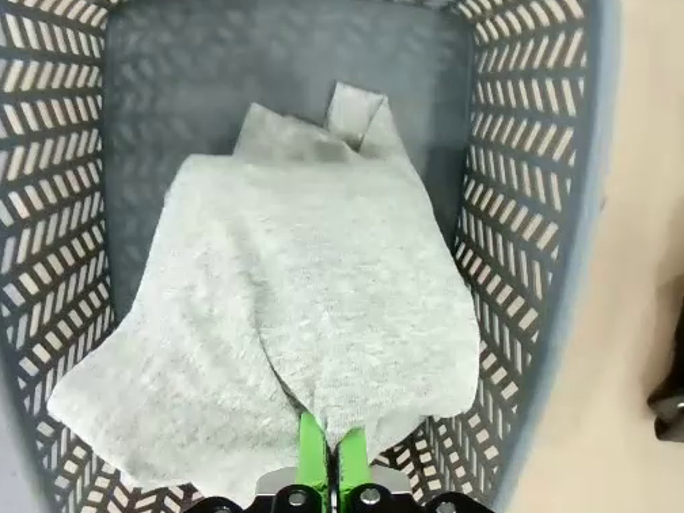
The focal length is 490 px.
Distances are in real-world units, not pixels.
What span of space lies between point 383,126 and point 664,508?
49.5 cm

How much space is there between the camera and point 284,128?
241 millimetres

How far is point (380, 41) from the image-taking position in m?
0.243

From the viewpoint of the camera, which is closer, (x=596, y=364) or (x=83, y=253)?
(x=83, y=253)

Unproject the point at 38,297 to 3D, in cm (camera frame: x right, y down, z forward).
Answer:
(-13.4, 1.7, 18.9)

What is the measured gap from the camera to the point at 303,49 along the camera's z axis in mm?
242

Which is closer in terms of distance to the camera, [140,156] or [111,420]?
[111,420]

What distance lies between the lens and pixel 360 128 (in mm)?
245

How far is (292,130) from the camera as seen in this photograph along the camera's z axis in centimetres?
24.1

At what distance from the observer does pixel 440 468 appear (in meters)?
0.268

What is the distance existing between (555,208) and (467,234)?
3.51 inches

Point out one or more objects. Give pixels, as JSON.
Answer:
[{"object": "light grey garment", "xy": [284, 326]}]

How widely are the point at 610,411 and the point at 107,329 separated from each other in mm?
374

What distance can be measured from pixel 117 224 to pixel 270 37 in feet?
0.448

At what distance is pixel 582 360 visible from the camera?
12.73 inches

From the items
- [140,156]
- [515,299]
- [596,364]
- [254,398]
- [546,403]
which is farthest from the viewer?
[596,364]

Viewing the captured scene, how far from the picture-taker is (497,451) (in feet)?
0.654

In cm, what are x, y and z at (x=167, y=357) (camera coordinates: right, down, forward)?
(-5.6, 3.2, 14.8)
